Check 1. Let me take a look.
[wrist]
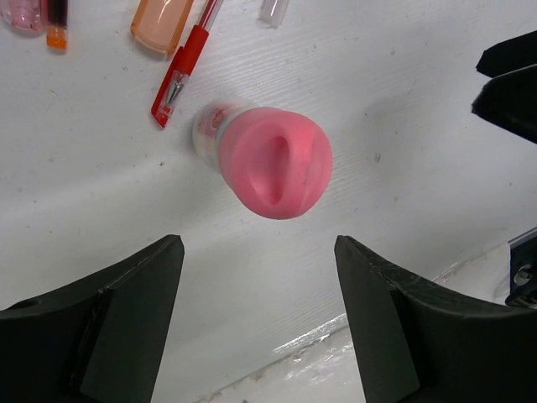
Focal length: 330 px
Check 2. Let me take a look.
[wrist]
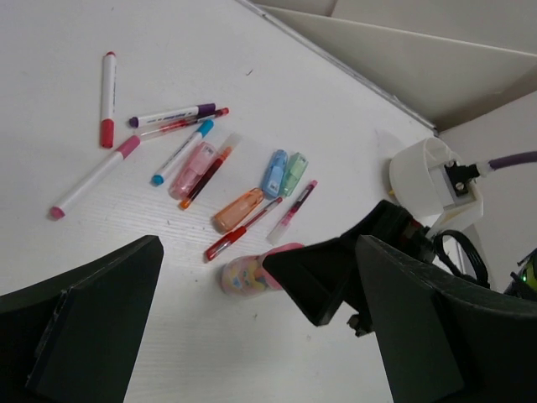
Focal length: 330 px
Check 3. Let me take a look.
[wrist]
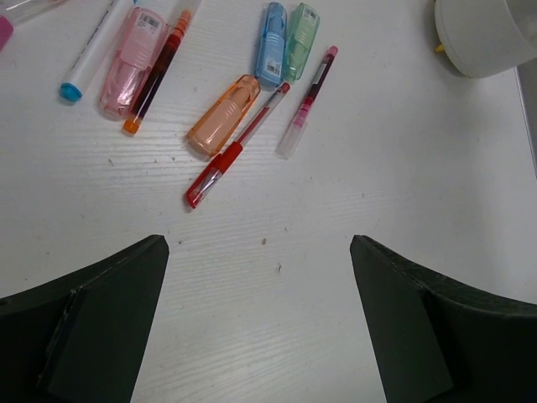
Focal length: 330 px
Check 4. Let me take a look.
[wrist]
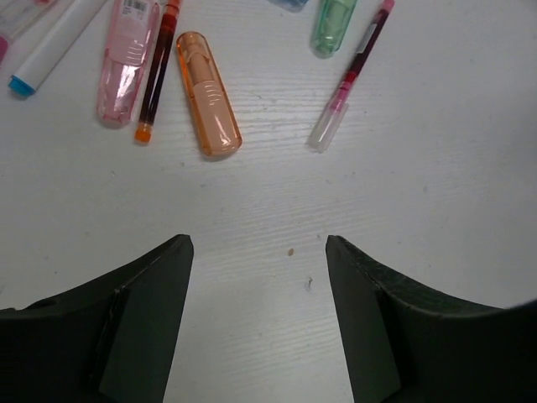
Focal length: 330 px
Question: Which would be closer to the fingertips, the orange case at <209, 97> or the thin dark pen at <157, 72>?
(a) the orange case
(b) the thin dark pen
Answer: (a)

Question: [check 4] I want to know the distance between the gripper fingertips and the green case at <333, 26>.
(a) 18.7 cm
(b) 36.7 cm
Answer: (a)

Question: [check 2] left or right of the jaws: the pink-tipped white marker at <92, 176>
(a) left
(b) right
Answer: (a)

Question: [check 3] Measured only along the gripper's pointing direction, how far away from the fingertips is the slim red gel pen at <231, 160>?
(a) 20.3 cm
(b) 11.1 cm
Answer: (b)

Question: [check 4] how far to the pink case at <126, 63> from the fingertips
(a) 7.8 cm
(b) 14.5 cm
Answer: (b)

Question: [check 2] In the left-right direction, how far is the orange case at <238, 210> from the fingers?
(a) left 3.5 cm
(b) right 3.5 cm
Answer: (a)

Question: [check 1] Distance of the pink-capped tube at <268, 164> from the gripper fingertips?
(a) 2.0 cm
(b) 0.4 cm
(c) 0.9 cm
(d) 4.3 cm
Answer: (d)

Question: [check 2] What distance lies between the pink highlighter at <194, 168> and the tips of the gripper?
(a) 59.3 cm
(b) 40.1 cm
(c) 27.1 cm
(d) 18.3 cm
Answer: (c)

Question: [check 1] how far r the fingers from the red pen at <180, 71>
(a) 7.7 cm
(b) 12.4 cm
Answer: (b)

